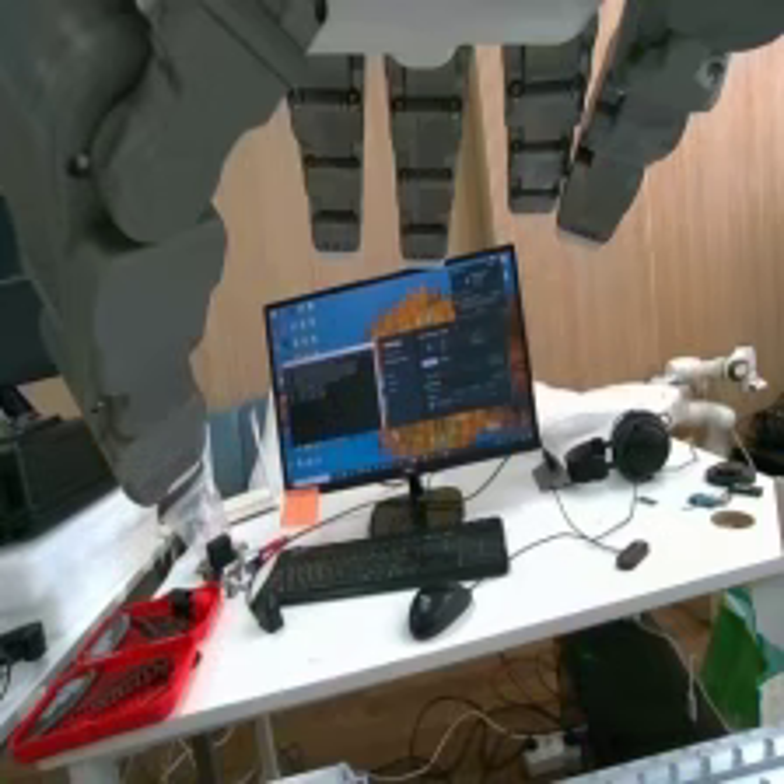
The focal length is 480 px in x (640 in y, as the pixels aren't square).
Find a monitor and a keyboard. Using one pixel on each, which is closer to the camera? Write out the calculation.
Monitor: pixel (411, 372), depth ≈ 100.4 cm
Keyboard: pixel (477, 547), depth ≈ 82.6 cm
Depths: 82.6 < 100.4
Closer to the camera: keyboard
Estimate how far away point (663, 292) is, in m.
2.600
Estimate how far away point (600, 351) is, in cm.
256.2
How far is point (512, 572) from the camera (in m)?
0.769
